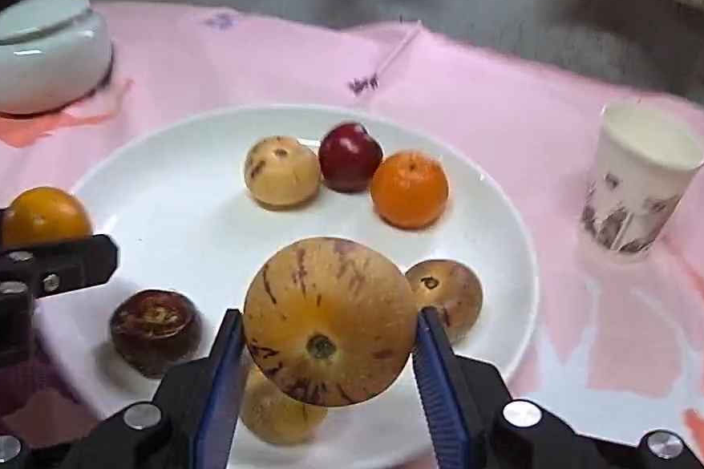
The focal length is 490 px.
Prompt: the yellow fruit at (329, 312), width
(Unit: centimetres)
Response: About 3.9 cm

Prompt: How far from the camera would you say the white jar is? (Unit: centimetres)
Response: About 35.8 cm

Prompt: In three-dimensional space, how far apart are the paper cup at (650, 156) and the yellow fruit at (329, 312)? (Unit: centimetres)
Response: About 21.3 cm

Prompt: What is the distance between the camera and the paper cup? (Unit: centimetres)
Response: About 22.3 cm

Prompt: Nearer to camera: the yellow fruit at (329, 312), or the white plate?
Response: The yellow fruit

